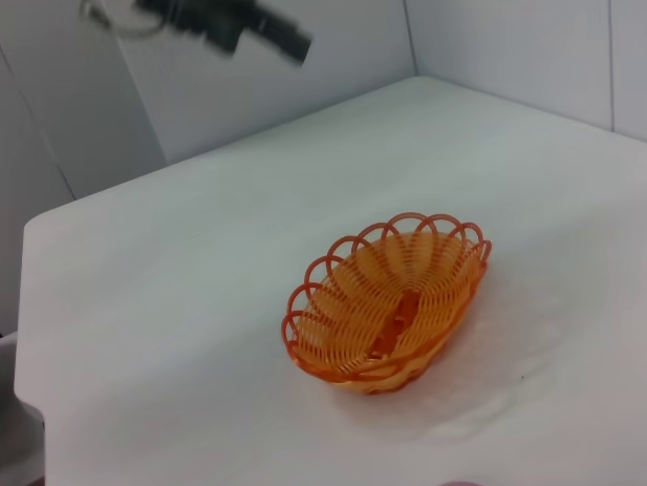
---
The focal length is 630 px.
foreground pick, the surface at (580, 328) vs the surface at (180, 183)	surface at (580, 328)
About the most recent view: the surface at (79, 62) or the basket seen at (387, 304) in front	basket seen at (387, 304)
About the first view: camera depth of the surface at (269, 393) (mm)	422
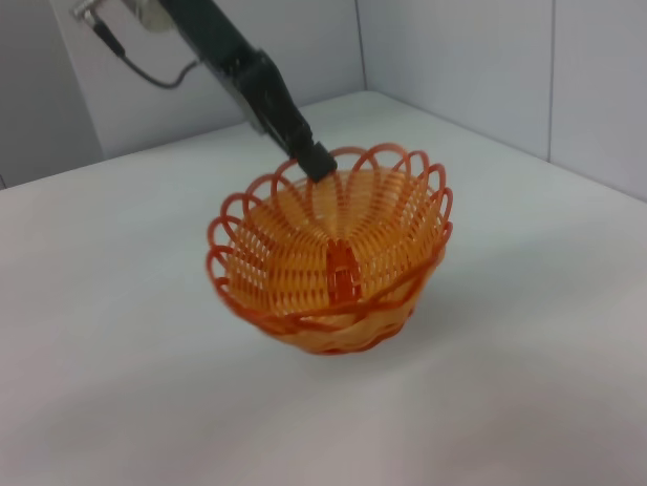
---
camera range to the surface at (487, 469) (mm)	331
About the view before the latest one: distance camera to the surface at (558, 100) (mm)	692
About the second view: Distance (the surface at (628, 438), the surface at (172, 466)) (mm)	249
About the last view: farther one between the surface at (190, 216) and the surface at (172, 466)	surface at (190, 216)
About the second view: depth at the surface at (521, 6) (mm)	614
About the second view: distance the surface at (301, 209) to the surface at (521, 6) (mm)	327
